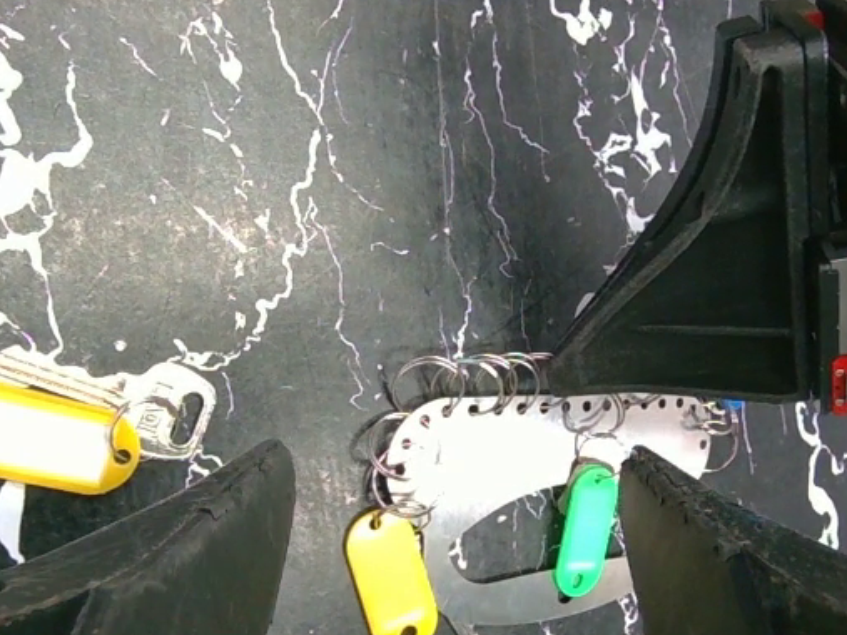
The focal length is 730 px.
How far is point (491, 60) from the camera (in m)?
0.25
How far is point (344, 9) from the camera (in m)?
0.22
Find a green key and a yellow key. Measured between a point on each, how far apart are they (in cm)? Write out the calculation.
Green key: at (588, 498), depth ≈ 26.6 cm
Yellow key: at (2, 431), depth ≈ 17.0 cm
Difference in the image plane ≈ 15.9 cm
Depth difference = 26.6 - 17.0 = 9.6 cm
Total distance = sqrt(difference in the image plane^2 + depth difference^2) = sqrt(15.9^2 + 9.6^2) = 18.6 cm
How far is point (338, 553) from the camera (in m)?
0.22
